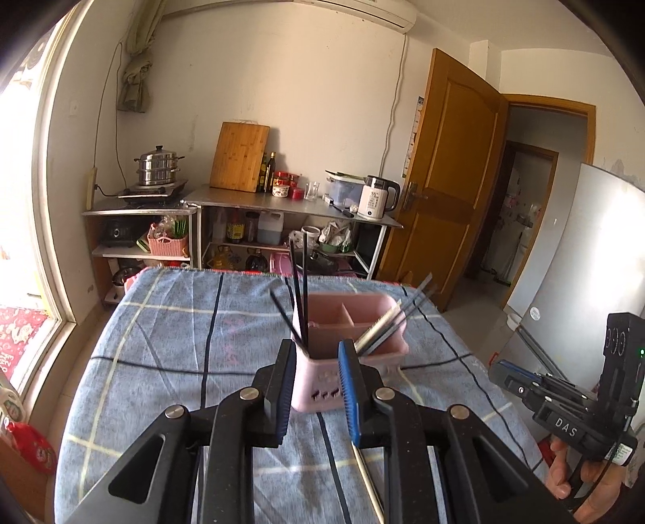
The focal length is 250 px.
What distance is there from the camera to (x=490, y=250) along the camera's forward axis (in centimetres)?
293.2

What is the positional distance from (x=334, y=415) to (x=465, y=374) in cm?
29.5

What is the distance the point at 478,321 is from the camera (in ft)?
6.698

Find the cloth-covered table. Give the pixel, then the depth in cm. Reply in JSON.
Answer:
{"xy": [161, 343], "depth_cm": 35.1}

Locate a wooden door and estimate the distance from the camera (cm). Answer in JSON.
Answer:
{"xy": [448, 177], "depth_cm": 136.4}

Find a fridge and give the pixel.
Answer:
(573, 258)

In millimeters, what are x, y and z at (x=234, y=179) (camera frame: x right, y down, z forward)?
(-530, -642, 1388)

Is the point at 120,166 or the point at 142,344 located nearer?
the point at 142,344

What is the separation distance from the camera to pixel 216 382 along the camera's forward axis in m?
0.322

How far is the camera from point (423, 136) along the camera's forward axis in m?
1.201

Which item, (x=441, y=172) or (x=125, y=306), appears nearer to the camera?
(x=125, y=306)

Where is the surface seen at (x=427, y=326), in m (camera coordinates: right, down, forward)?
(0.263, 0.108, 0.556)

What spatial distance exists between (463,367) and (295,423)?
36.7 centimetres

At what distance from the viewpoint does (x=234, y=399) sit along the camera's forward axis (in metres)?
0.075

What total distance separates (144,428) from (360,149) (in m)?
1.781

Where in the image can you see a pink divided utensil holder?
(355,323)

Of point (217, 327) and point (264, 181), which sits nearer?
point (217, 327)

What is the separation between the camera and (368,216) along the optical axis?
130.5 centimetres

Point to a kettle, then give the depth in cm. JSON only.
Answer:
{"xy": [377, 198], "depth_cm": 125.4}

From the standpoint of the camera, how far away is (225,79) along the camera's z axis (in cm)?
108.7

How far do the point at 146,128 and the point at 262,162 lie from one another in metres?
0.869

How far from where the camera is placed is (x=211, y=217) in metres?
1.376
